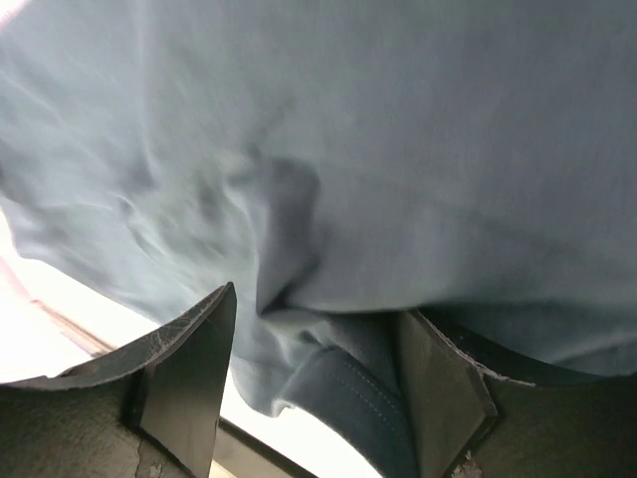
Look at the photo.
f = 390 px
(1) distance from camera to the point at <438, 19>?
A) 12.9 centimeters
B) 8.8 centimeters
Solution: B
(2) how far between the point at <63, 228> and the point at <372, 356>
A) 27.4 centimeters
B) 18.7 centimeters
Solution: A
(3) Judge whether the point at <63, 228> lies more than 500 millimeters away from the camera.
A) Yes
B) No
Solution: B
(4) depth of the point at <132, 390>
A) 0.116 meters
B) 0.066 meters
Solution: B
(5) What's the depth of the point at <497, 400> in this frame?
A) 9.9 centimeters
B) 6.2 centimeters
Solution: B
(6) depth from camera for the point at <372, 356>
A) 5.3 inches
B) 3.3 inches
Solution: A
